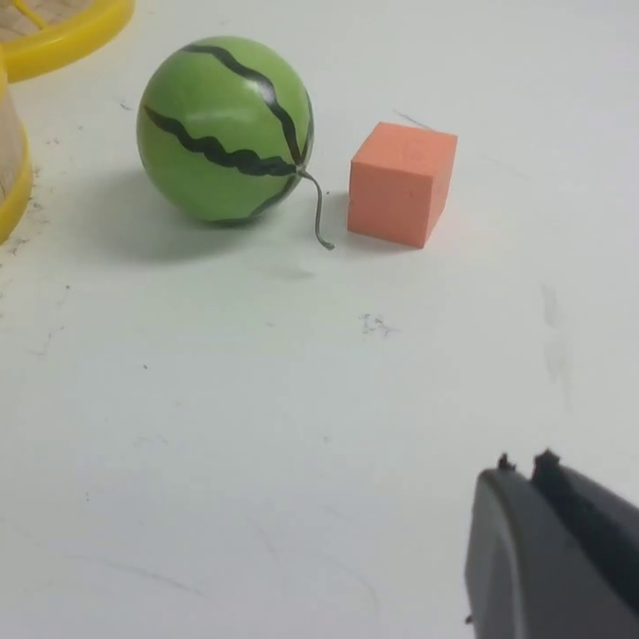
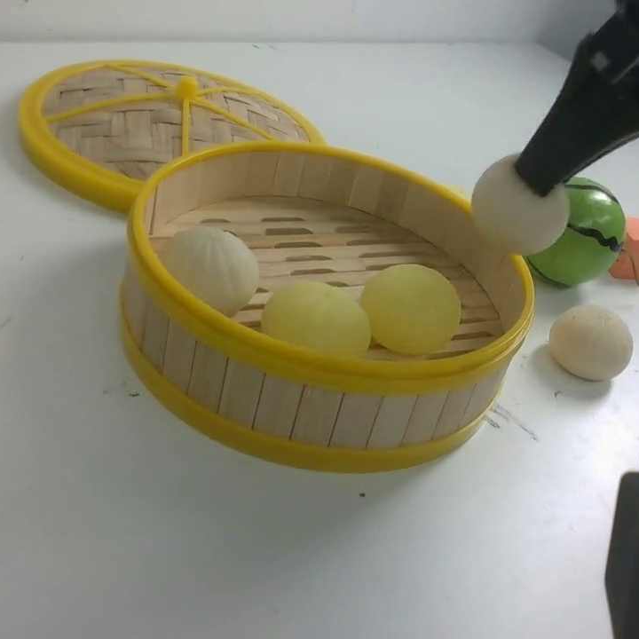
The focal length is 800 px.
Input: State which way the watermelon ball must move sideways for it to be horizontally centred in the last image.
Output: left
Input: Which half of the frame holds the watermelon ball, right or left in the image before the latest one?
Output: left
